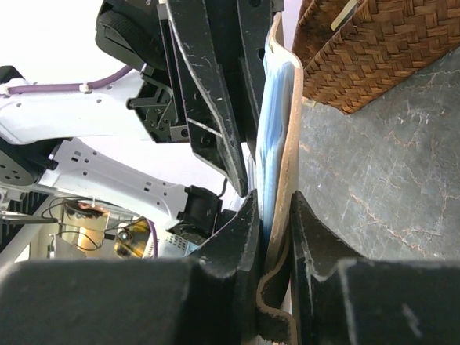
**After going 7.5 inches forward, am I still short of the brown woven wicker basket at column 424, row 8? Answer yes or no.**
no

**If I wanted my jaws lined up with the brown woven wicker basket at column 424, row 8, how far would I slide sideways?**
90 millimetres to the right

